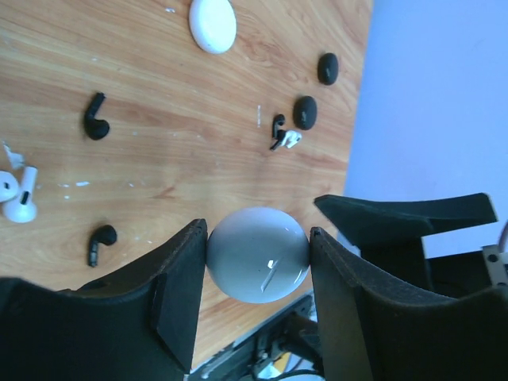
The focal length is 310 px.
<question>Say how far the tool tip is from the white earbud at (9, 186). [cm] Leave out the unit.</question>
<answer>14.3</answer>
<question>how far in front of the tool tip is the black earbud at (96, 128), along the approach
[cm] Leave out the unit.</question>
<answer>7.7</answer>
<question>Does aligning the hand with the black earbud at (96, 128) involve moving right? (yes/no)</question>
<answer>No</answer>
